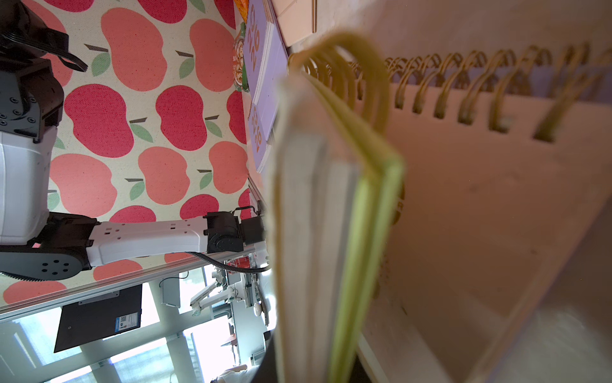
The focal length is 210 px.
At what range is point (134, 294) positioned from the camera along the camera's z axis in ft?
2.862

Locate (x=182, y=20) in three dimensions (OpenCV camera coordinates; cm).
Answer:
(-36.5, -44.7, 62.2)

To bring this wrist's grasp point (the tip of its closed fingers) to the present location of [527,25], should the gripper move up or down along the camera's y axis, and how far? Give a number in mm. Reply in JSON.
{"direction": "up", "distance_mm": 103}

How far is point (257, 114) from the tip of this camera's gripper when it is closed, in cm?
41.6

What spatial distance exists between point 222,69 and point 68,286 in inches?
32.82

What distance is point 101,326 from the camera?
2.605 ft

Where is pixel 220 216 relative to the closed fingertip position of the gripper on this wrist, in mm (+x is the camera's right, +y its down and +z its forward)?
(-205, 18, 409)

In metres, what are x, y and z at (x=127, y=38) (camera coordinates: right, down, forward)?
(-0.492, -0.373, 0.584)

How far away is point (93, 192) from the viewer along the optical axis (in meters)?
0.653

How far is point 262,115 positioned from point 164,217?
612mm

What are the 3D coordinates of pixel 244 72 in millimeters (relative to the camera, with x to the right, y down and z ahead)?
(-157, -260, 531)

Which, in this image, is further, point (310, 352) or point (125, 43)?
point (125, 43)

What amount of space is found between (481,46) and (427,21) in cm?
3.3

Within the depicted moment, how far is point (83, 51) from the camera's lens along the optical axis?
1.819ft

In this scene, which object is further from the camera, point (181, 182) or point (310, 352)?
point (181, 182)

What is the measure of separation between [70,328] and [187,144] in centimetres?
74.3

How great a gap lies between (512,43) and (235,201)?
86.8 cm

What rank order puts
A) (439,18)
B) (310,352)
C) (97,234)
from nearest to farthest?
1. (310,352)
2. (439,18)
3. (97,234)

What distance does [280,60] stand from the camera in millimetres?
285

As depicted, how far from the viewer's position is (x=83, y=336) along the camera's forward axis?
2.501 ft

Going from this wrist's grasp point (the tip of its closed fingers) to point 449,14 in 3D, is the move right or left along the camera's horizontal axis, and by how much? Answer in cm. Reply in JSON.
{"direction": "right", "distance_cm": 6.4}

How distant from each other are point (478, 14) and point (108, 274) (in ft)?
3.466

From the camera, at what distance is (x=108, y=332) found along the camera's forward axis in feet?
2.609

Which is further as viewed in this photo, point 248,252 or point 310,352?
point 248,252

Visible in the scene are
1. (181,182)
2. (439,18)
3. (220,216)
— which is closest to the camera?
(439,18)

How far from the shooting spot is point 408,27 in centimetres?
11.8

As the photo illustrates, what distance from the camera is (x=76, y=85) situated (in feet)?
1.863
